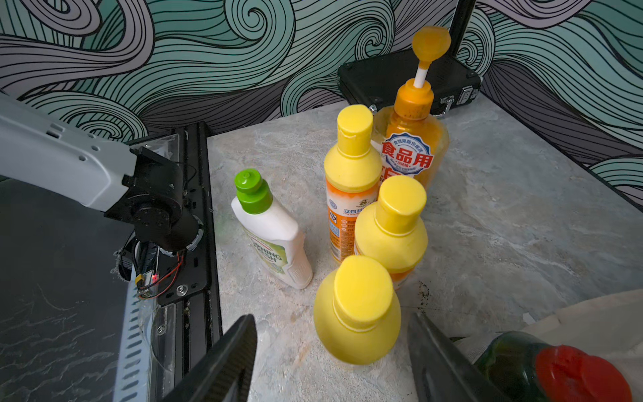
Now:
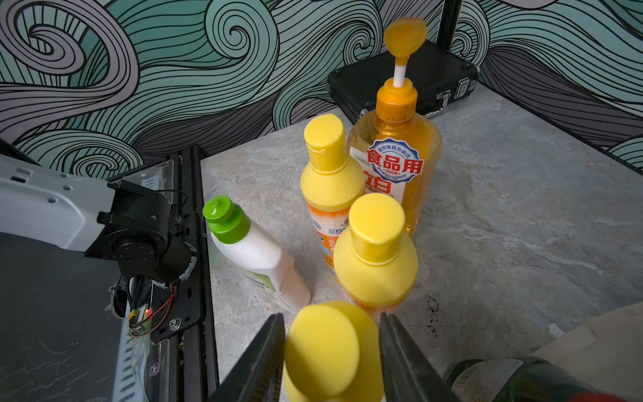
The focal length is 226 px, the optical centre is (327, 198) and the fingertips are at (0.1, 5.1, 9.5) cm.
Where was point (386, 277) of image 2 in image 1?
[403, 247]
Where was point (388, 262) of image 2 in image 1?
[407, 234]
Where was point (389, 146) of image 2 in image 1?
[404, 140]
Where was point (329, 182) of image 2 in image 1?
[353, 165]
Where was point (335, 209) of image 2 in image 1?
[355, 191]
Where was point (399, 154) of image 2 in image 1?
[412, 148]
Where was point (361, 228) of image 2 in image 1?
[391, 201]
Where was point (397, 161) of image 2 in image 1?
[410, 155]
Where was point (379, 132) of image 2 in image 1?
[394, 127]
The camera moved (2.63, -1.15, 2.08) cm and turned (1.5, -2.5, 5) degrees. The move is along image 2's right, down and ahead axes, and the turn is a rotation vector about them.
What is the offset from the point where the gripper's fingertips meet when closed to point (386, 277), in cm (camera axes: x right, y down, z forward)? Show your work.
Same point in image 1: (403, 247)
Lens distortion: small
Corrected for the turn = (403, 247) rotated by (-1.5, 2.5, -5) degrees = (419, 247)
Shift in x = 419 − 386 = 33 px
Pixels from centre = 419 − 327 = 92 px
Depth = (focal length × move right − pixels from centre × move ahead) ÷ shift = (226 × 2.63 − 92 × 2.08) ÷ 33 = (594.38 − 191.36) ÷ 33 = 403.02 ÷ 33 = 12.2 cm
Right of the camera ≈ 3.2 cm
Down from the camera ≈ 4.0 cm
Offset = (right, down, depth) − fingertips = (3.2, 4.0, 12.2) − (0.1, 5.1, 9.5) = (3.1, -1.1, 2.7) cm
Between the fingers? no
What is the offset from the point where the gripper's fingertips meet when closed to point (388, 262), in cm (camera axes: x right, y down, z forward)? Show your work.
Same point in image 1: (407, 234)
Lens distortion: small
Corrected for the turn = (407, 234) rotated by (-1.5, 2.5, -5) degrees = (422, 233)
Shift in x = 422 − 388 = 34 px
Pixels from centre = 422 − 327 = 95 px
Depth = (focal length × move right − pixels from centre × move ahead) ÷ shift = (226 × 2.63 − 95 × 2.08) ÷ 34 = (594.38 − 197.6) ÷ 34 = 396.78 ÷ 34 = 11.7 cm
Right of the camera ≈ 3.2 cm
Down from the camera ≈ 3.0 cm
Offset = (right, down, depth) − fingertips = (3.2, 3.0, 11.7) − (0.1, 5.1, 9.5) = (3.1, -2.1, 2.2) cm
Between the fingers? no
